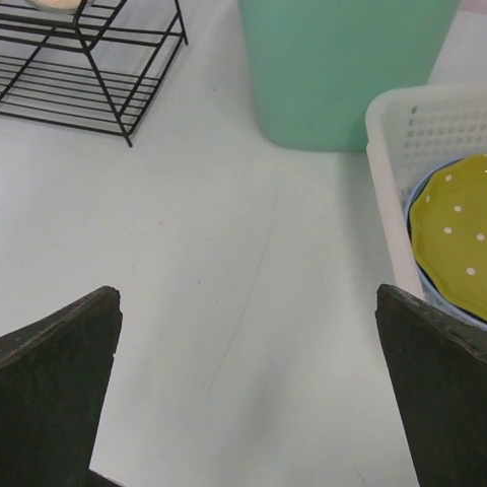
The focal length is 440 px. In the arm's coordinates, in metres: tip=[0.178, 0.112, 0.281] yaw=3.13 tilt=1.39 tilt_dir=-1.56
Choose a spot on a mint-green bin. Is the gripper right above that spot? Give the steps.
Mint-green bin: at (336, 50)
Where the gripper would land: (282, 413)
Gap right in the image ≈ 0.062 m
Gap up in the image ≈ 0.267 m
Image right, in the arm's axes = (cos(yaw), sin(yaw)) = (cos(3.13), sin(3.13)) = (-1.000, 0.012)
Image up, in the arm's axes = (-sin(yaw), cos(yaw)) = (-0.012, -1.000)
Move = gap right * image right + gap up * image up = 0.062 * (-1.000, 0.012) + 0.267 * (-0.012, -1.000) = (-0.065, -0.266) m
Goal = tip + move = (0.178, 0.112) + (-0.065, -0.266) = (0.113, -0.154) m
Length of the move = sqrt((-0.065)^2 + (-0.266)^2) = 0.274 m
Lined up (within 0.02 m)? 0.274 >= 0.02, so no
